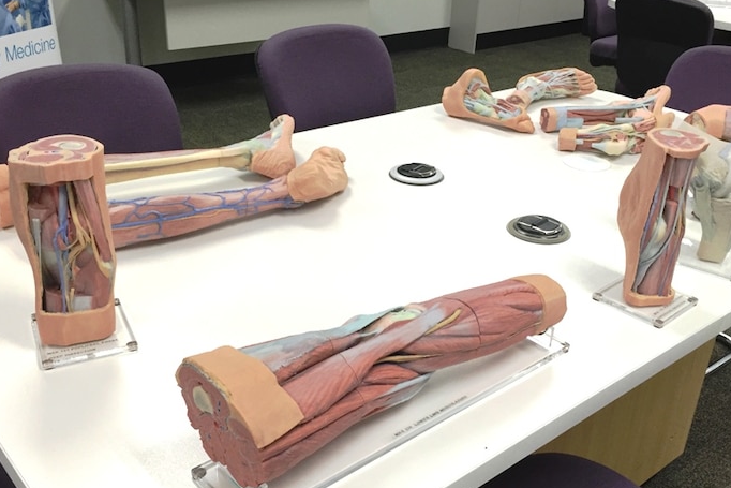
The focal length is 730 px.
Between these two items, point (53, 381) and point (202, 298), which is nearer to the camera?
point (53, 381)

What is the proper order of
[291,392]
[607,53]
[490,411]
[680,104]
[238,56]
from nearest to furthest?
[291,392], [490,411], [680,104], [607,53], [238,56]

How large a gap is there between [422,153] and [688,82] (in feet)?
2.95

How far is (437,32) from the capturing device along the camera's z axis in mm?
5313

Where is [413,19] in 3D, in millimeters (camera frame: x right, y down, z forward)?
(337, -1581, 5095)

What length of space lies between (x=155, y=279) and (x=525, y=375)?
55cm

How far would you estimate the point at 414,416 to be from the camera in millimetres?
816

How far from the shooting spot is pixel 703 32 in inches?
105

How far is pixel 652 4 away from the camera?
9.09 feet

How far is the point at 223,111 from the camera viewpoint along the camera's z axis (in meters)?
3.96

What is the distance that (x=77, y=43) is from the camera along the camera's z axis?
3772 millimetres

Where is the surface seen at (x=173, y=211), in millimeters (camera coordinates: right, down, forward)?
(-303, -51, 1151)

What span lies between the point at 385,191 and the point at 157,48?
119 inches

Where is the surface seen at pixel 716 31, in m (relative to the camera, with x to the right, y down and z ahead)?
(1.63, -0.98, 3.32)

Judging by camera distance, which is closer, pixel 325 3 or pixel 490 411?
pixel 490 411

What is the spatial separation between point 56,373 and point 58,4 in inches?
129

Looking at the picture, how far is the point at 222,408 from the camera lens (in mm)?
665

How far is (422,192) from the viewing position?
1395 millimetres

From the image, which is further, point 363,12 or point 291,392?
point 363,12

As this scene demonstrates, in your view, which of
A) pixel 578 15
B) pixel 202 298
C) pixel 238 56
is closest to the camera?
pixel 202 298

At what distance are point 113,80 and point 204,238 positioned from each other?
62 centimetres

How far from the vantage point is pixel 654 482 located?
1688 millimetres

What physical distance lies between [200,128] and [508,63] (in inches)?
93.1
